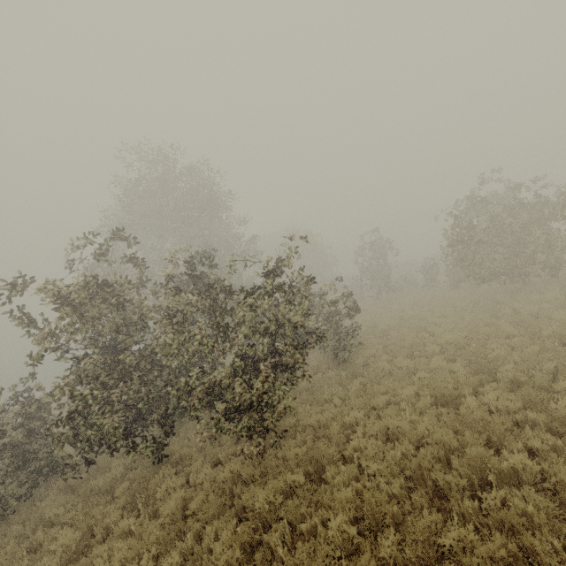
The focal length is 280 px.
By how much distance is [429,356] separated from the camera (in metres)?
10.9

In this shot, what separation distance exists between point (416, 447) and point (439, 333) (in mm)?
7760

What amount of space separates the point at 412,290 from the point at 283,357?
82.3ft

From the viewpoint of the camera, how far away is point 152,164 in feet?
60.8

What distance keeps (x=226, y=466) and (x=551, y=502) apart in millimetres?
6206

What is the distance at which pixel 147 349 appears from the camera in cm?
925

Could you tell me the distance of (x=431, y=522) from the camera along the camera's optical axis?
455 centimetres

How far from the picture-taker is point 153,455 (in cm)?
841

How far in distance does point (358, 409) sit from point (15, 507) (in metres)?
10.8

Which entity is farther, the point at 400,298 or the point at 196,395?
the point at 400,298

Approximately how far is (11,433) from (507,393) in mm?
14866

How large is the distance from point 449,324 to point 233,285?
50.3 ft

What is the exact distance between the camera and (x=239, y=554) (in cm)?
462

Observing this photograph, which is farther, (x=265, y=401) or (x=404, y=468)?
(x=265, y=401)

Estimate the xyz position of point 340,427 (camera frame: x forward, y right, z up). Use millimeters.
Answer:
(7906, 1594, -4040)

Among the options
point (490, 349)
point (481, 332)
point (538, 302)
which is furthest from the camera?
point (538, 302)

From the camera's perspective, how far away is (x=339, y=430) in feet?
25.1

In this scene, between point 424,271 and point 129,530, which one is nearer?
point 129,530

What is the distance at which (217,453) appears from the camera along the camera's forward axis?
28.7ft

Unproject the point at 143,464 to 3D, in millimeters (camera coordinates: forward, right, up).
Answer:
(9438, -4645, -6061)

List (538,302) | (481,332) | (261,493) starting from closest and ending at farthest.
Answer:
(261,493)
(481,332)
(538,302)

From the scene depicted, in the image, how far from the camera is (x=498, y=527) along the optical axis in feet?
13.6

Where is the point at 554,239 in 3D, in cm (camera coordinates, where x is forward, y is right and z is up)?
(1577, 1516, 244)
